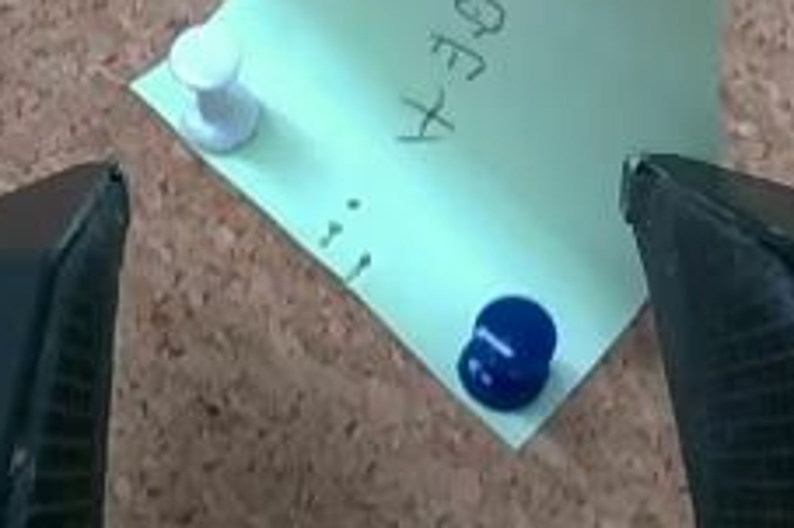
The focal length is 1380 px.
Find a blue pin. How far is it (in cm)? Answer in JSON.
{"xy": [512, 344], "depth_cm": 11.8}
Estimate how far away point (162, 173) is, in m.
0.133
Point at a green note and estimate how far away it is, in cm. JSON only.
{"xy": [473, 12], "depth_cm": 11.5}
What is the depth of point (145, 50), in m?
0.141
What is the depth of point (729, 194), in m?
0.089
